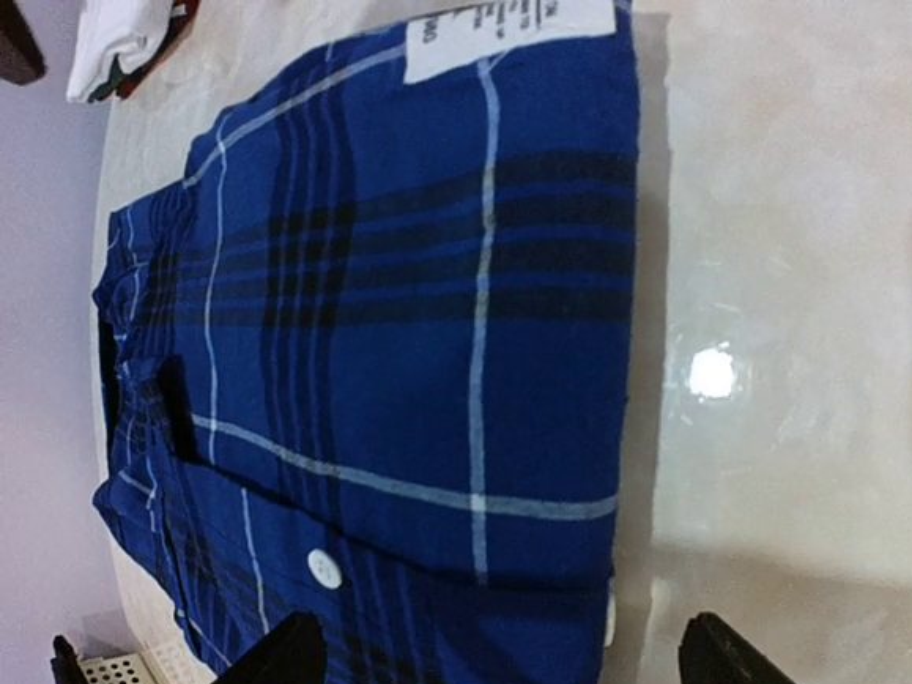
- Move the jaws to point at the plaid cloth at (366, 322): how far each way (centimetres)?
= left: 3.2 and up: 4.5
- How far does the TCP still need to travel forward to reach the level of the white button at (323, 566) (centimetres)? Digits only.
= 3.9
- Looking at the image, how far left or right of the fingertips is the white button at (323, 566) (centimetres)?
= left: 5.0
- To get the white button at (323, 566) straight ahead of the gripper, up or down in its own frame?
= down
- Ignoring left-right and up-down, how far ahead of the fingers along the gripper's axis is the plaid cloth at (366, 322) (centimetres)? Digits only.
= 5.4
